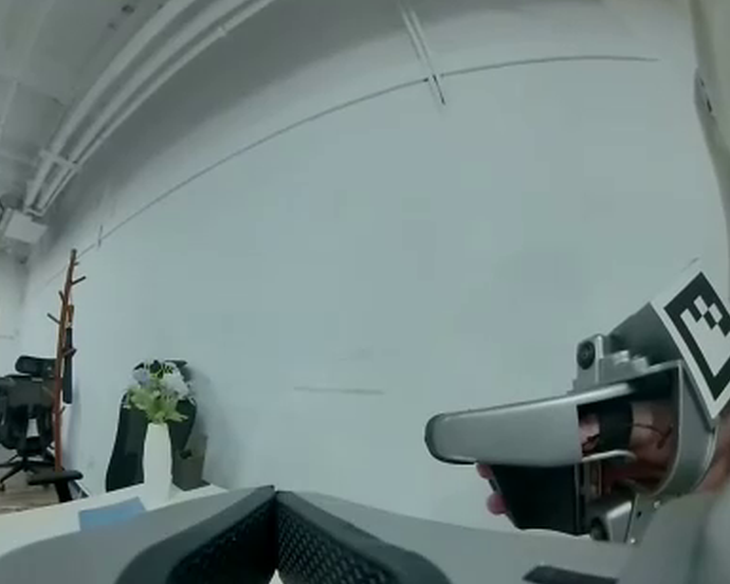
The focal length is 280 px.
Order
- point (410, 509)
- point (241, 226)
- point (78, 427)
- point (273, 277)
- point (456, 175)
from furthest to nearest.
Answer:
1. point (78, 427)
2. point (241, 226)
3. point (273, 277)
4. point (456, 175)
5. point (410, 509)

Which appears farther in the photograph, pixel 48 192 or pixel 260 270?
pixel 48 192

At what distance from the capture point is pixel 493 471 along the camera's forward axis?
13.5 cm

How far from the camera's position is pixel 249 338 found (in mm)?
958

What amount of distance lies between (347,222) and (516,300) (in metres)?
0.55

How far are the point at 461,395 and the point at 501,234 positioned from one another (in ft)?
1.46

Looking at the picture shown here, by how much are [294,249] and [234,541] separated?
0.99 metres

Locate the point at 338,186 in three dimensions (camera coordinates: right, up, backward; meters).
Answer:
(-0.082, 0.371, -1.002)

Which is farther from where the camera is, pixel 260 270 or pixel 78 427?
pixel 78 427

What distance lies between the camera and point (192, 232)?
4.003 feet

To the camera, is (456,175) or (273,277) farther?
(273,277)

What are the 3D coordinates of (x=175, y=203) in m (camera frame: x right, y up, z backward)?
(-1.009, 0.536, -1.340)

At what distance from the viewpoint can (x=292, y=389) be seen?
857 millimetres

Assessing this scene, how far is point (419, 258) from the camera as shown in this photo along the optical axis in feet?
2.80

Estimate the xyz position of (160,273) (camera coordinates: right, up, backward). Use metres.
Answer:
(-1.049, 0.131, -1.242)

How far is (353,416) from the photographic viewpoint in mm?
783

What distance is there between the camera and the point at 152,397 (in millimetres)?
501

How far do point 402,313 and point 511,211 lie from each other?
422mm

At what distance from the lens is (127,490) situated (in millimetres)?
456

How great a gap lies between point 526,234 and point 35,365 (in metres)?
2.86

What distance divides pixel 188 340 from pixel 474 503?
3.941 ft

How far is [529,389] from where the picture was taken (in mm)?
681

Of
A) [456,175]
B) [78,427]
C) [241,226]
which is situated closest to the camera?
[456,175]
